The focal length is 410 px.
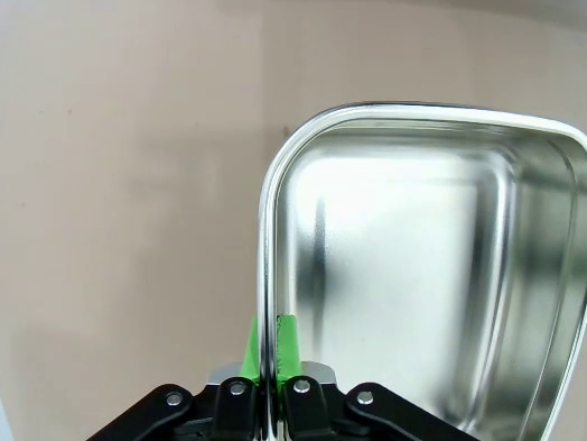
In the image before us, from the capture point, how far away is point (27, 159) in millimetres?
318

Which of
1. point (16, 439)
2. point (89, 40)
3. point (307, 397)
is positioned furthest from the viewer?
point (16, 439)

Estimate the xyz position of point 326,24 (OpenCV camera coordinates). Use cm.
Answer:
(2.7, -16.2, 30.9)

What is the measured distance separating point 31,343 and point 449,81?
460 mm

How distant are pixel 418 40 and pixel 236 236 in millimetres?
223

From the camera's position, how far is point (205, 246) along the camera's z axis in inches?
12.84

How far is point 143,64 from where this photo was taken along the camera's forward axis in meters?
0.31

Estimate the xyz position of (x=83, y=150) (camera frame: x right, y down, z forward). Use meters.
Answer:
(-0.182, -0.061, 0.318)

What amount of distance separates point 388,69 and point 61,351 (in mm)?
393

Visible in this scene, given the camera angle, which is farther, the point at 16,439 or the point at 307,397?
the point at 16,439

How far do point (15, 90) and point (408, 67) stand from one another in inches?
14.17

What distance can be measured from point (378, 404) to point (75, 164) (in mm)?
321

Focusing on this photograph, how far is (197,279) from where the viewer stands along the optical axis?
32.9 cm

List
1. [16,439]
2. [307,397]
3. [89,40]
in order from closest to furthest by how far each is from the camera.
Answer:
[307,397] → [89,40] → [16,439]

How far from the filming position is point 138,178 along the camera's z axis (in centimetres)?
32.1

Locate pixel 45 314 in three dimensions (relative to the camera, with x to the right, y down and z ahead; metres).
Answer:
(-0.237, 0.088, 0.331)

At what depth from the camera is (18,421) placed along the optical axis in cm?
34.3

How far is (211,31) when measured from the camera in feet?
1.02

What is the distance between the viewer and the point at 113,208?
32.3 cm

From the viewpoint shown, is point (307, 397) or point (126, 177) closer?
point (307, 397)

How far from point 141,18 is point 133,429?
33.0 cm

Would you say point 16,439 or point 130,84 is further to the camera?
point 16,439

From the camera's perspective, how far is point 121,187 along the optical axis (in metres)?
0.32
